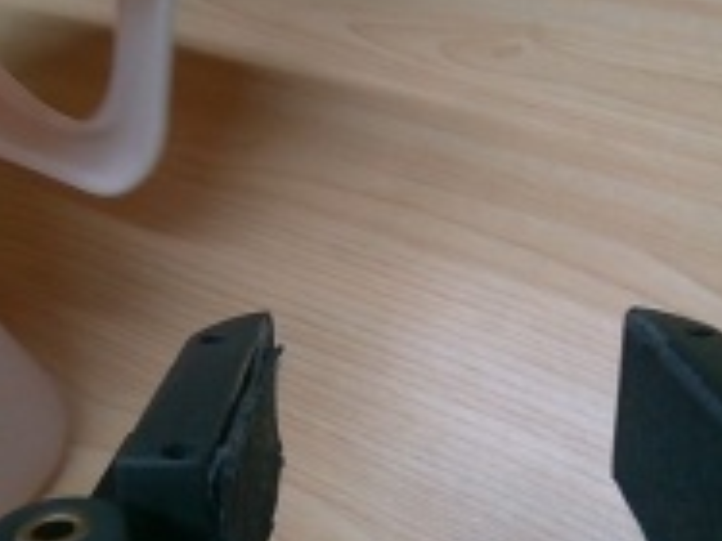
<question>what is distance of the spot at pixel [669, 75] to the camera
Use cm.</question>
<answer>25.2 centimetres, roughly.</answer>
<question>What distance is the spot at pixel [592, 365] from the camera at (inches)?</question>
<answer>7.8 inches from the camera.</answer>
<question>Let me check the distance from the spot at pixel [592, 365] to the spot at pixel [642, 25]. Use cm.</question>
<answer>approx 12.8 centimetres</answer>
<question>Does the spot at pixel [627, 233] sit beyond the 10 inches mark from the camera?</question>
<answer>no</answer>
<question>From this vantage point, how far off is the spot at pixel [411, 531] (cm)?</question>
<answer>Maybe 18.3 centimetres.</answer>
